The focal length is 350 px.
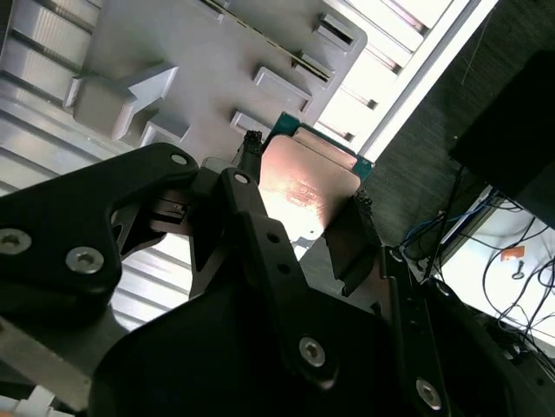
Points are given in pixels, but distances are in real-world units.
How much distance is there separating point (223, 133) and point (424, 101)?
104.4 centimetres

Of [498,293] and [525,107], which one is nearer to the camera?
[525,107]

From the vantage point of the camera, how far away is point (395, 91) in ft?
1.131

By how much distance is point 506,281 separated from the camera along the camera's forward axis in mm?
1405

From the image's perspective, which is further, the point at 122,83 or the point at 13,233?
the point at 122,83

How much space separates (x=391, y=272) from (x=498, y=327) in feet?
6.146

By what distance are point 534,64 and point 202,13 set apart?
1228 millimetres

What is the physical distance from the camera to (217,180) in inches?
4.41

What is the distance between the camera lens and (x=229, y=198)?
97mm

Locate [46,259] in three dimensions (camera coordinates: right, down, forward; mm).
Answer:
(-40, 9, 60)

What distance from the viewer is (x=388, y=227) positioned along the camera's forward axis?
4.691 feet

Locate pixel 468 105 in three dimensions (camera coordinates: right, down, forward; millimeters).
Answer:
(671, -353, 1188)

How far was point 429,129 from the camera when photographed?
1.230m

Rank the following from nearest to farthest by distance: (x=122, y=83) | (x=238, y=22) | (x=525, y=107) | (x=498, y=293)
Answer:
1. (x=122, y=83)
2. (x=238, y=22)
3. (x=525, y=107)
4. (x=498, y=293)

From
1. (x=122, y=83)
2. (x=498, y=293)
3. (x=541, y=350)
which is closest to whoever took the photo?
(x=122, y=83)

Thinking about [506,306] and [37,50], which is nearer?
[37,50]

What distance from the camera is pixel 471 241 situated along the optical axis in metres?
1.296

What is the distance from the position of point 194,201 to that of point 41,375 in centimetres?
5.6

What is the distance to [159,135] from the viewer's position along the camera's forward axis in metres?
0.347

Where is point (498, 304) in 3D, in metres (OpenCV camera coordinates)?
(0.958, 0.420, 1.467)

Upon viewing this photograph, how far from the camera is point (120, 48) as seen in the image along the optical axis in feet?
1.024

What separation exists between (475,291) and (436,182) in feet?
1.656
